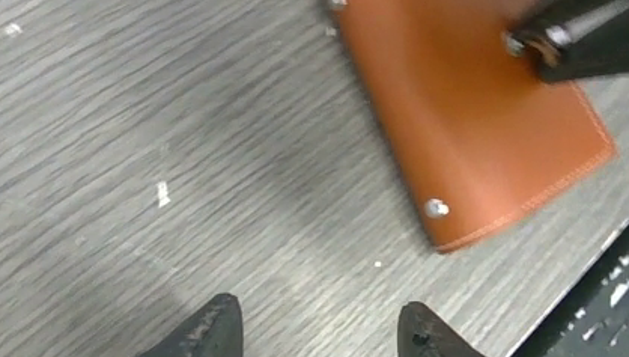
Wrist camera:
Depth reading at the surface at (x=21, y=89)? approx. 17.4 centimetres
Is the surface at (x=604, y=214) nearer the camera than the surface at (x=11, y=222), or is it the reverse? the surface at (x=11, y=222)
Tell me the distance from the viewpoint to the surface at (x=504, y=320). approx. 22.6 centimetres
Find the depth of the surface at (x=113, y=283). approx. 17.4 centimetres
